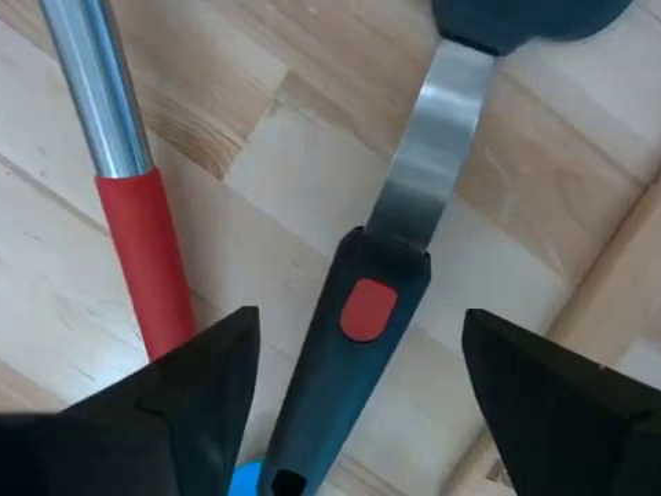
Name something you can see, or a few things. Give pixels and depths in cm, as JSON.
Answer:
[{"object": "red handle", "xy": [157, 269], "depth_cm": 14.7}]

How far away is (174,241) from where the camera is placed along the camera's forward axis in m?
0.148

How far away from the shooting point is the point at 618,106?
0.411ft

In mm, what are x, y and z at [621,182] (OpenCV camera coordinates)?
(85, -19, 132)

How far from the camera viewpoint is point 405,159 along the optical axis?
128 millimetres

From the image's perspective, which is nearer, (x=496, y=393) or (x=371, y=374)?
(x=496, y=393)

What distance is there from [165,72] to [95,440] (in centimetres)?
12.9

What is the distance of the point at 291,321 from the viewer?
16.9 centimetres

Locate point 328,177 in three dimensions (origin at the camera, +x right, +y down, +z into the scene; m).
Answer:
(-0.001, -0.023, 0.146)

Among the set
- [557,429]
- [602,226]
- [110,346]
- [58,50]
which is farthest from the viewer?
[110,346]

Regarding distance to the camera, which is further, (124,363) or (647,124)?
(124,363)

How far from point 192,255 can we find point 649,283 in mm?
151

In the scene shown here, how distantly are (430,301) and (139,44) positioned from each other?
12.6cm

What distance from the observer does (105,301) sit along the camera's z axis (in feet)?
0.589

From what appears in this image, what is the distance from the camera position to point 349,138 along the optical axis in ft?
0.461

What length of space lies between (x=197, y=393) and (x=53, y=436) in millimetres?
31

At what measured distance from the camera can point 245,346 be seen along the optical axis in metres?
0.092

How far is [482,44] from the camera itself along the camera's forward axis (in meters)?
0.121
